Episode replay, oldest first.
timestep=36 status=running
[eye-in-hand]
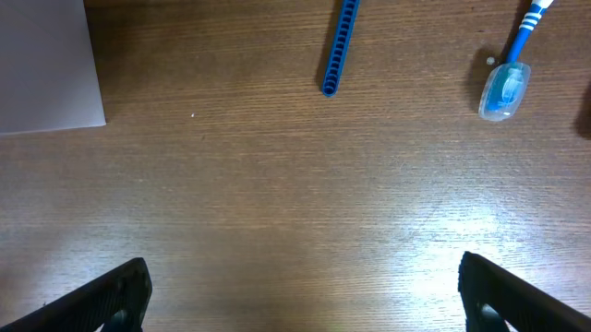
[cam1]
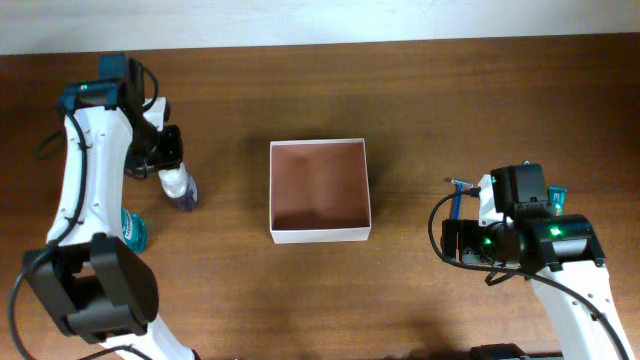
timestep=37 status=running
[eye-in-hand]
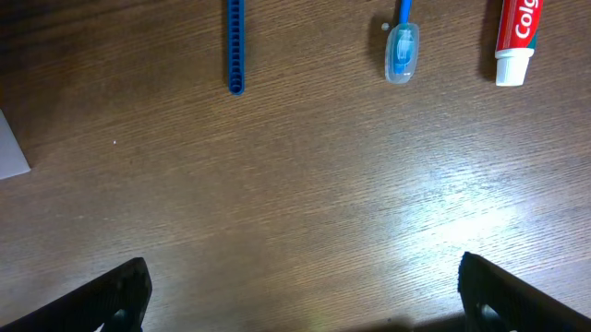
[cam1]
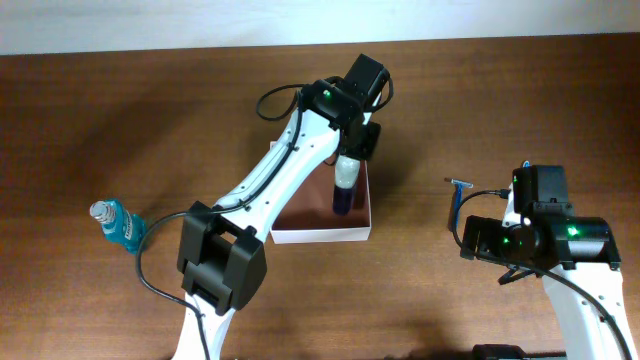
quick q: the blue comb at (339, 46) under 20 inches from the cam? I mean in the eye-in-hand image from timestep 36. yes
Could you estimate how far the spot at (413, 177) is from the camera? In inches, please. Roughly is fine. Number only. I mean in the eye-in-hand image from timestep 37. 9
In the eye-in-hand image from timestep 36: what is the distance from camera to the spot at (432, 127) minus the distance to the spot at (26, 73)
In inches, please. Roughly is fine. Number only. 2
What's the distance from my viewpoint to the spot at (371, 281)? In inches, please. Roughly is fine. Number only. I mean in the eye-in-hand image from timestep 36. 10
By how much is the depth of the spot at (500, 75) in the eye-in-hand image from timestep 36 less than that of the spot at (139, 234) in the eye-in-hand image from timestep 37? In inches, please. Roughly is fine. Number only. 2
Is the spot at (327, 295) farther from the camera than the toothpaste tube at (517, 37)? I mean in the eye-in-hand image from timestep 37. yes
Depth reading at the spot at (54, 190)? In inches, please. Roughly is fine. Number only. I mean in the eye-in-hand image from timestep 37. 9
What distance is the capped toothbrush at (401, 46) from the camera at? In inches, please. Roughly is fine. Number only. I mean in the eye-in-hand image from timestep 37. 8
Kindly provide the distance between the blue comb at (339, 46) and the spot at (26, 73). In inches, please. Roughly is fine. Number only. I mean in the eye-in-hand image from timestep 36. 8
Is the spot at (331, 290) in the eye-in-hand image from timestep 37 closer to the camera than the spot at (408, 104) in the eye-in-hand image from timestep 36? no
